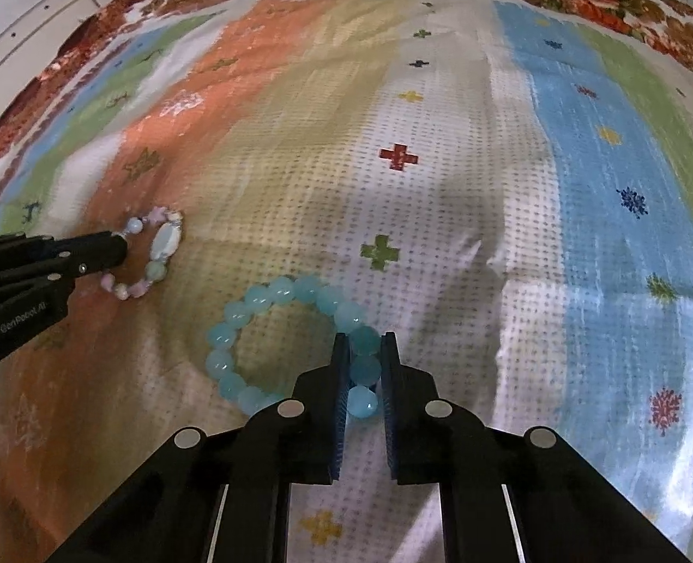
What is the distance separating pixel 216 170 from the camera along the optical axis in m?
0.182

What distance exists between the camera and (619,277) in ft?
0.390

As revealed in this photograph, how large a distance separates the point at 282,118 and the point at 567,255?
184mm

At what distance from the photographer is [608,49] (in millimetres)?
230

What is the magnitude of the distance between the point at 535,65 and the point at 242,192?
25.1cm

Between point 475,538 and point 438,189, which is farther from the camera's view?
point 438,189

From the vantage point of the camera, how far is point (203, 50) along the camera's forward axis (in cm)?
28.3

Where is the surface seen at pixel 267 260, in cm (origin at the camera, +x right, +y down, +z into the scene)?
(-3.6, -0.9, 14.8)

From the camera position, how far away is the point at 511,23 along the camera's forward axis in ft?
0.825

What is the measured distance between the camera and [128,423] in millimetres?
124

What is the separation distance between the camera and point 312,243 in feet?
0.487

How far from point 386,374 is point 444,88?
190 mm

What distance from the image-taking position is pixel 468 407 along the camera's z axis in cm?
10.9

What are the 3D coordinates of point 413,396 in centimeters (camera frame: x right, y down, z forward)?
(1.7, 3.0, 8.3)

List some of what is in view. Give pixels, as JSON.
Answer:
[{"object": "blue bead bracelet", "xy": [284, 340]}]

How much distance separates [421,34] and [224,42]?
0.212 m

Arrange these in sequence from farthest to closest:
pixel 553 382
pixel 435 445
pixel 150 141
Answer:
pixel 150 141 > pixel 553 382 > pixel 435 445

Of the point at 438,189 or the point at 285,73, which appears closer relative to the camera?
the point at 438,189
